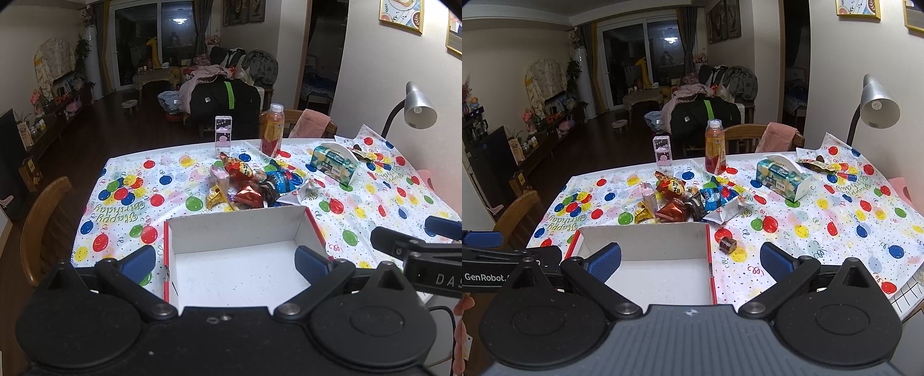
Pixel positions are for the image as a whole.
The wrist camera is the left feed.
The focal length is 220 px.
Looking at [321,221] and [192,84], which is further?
[192,84]

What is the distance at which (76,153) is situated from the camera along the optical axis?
6.789ft

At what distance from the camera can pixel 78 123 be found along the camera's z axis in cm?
280.3

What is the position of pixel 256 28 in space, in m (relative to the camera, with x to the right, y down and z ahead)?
(0.381, -2.159, 2.133)

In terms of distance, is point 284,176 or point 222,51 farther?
point 222,51

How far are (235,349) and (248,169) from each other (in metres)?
0.575

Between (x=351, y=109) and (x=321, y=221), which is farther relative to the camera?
(x=351, y=109)

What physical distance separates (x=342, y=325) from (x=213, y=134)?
236.2 centimetres

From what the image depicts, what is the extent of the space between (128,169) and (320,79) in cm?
399.8

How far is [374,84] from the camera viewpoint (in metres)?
0.883

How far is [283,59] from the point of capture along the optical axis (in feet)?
6.296

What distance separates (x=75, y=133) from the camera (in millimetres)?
2505

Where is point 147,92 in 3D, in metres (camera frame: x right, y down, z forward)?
(-1.313, -1.699, 3.079)

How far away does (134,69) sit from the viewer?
3.927 m

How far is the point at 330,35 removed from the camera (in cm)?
311.5

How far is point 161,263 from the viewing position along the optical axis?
0.423 metres

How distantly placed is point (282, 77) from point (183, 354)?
2.523m
